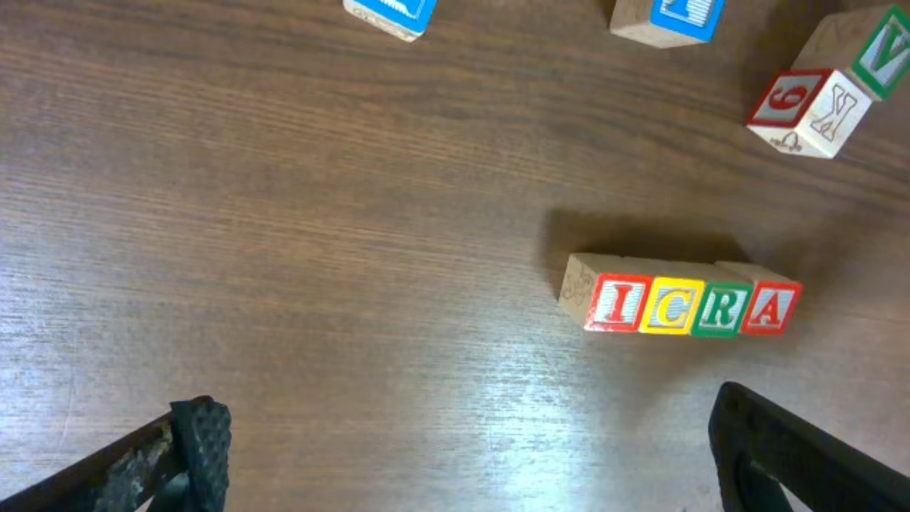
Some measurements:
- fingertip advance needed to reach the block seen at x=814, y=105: 145 mm
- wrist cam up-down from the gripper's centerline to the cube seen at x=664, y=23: Up 75 mm
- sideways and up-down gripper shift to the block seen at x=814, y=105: Right 162 mm and up 43 mm
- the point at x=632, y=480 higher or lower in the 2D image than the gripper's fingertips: Lower
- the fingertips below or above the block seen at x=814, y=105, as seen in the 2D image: Below
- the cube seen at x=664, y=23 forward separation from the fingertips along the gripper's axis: 131 mm
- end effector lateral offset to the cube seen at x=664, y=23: Right 83 mm
